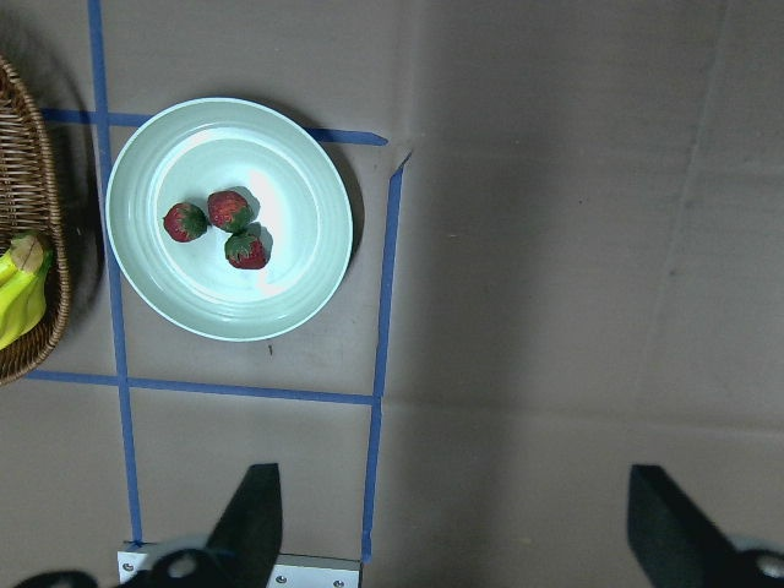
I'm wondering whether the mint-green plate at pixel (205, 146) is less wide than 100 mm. No.
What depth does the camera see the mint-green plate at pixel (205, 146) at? 45.4 cm, roughly.
